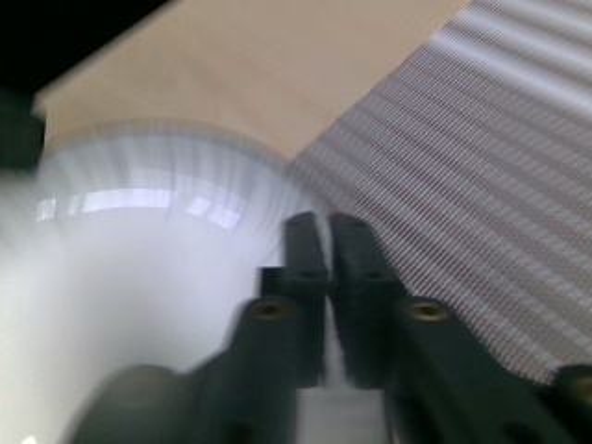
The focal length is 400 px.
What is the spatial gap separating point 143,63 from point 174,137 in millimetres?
127

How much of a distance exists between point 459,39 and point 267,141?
0.378 feet

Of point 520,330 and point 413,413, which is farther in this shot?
point 520,330

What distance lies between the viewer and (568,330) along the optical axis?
138 mm

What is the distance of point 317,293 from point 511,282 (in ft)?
0.341

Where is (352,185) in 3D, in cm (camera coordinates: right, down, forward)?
(2.5, -1.6, 18.0)

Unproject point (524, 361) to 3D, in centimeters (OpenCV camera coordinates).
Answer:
(7.6, 4.7, 13.5)

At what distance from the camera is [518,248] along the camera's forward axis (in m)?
0.154

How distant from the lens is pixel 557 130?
0.576 feet

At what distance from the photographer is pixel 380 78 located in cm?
20.9

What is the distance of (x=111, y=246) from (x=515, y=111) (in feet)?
0.615

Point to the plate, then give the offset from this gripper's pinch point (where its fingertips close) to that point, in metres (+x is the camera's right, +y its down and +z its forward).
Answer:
[126, 278], offset (-0.076, 0.017, 0.051)

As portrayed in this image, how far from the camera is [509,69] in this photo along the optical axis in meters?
0.197

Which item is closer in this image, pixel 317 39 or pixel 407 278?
pixel 407 278

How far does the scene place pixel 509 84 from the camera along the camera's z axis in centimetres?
19.2

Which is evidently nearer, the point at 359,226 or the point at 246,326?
the point at 246,326

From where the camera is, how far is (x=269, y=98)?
0.216 meters

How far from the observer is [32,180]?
0.160m
